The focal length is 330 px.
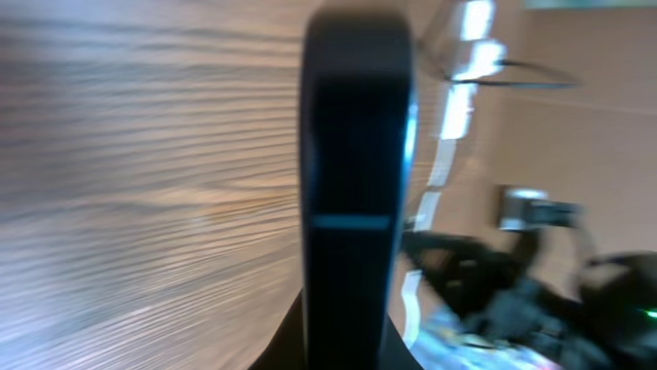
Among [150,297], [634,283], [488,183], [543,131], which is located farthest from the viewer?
[488,183]

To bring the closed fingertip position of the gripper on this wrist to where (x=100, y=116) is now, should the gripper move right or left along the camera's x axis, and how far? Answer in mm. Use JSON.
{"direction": "left", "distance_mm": 118}

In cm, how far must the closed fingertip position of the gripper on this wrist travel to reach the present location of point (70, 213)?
15.7

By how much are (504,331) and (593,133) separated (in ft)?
2.369

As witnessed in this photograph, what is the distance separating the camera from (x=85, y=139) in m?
0.169

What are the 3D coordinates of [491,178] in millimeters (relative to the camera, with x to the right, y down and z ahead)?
(444, -20, 913)

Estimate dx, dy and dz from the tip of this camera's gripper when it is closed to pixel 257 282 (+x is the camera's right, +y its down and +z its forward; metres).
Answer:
(-0.065, 0.054, 0.208)

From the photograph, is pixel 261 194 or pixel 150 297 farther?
pixel 261 194

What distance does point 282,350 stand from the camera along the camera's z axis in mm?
61

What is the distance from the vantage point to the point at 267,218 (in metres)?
0.290

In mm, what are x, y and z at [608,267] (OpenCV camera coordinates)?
(230, 68, 273)

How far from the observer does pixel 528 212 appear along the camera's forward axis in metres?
0.281

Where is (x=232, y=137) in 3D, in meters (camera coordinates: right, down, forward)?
(-0.069, -0.035, 0.239)

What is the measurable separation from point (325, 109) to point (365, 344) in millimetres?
43

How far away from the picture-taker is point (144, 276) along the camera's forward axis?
0.707ft

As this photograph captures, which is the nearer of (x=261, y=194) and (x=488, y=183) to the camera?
(x=261, y=194)

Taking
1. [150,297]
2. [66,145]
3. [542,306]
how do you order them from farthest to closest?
1. [542,306]
2. [150,297]
3. [66,145]

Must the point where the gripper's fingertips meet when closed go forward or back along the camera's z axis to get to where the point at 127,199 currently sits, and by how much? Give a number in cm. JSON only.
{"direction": "forward", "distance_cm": 9.9}

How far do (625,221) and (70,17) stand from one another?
982mm

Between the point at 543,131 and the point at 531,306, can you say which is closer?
the point at 531,306

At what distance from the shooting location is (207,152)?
227mm

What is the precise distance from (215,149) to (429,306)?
749mm

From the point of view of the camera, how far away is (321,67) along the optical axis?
4.1 centimetres

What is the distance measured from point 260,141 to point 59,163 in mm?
128

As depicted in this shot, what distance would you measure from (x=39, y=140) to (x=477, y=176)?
0.857m

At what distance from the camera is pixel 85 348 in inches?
7.82

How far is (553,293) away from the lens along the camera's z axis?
28.5cm
